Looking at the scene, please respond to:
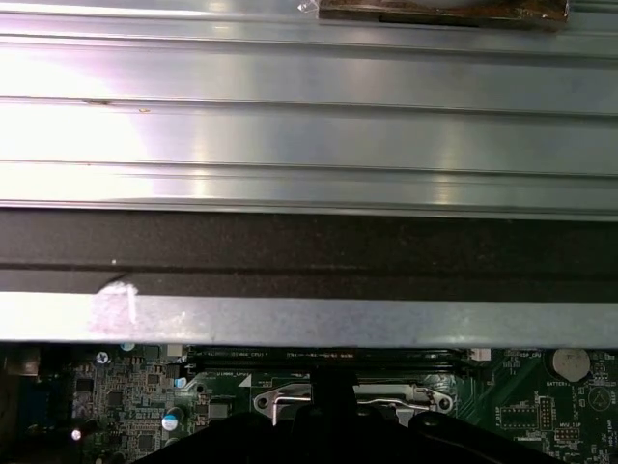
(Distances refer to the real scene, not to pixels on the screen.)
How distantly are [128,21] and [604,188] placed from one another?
1.056ft

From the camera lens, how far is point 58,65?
0.236 metres

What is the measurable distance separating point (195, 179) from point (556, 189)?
22.9cm

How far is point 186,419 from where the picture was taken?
19.3 centimetres

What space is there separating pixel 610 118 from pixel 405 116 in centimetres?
13.6

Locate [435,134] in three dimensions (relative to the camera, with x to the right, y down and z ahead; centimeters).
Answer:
(8.0, -6.5, 24.2)

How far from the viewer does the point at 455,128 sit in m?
0.242

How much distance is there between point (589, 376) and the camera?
20.3 centimetres

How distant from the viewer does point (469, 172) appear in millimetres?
242

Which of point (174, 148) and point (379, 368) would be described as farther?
point (174, 148)

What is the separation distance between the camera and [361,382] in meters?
0.197

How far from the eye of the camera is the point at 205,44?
24.0cm

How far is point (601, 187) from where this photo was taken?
0.243 metres

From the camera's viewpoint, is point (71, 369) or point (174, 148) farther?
point (174, 148)

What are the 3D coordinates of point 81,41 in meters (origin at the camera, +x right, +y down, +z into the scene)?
(-0.143, -0.123, 0.237)

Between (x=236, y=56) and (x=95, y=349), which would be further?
(x=236, y=56)

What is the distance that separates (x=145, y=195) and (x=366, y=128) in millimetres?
145

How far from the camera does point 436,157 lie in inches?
9.51

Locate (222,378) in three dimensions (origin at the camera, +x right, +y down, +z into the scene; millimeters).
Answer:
(-44, 73, 196)

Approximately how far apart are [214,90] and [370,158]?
0.350ft

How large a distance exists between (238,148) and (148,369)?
0.137 metres
